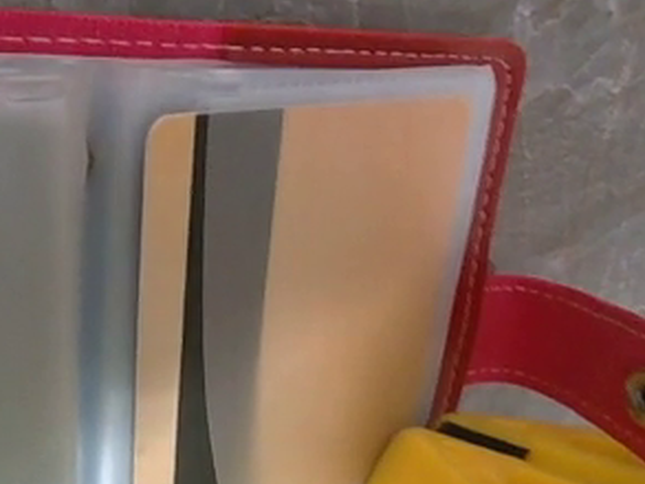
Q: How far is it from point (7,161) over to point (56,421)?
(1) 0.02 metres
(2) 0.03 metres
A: (2) 0.03 metres
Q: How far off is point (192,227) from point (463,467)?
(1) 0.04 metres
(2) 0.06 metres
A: (2) 0.06 metres
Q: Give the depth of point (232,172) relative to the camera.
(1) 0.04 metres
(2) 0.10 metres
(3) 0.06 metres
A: (2) 0.10 metres
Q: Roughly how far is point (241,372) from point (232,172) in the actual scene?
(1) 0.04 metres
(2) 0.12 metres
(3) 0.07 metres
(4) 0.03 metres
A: (4) 0.03 metres
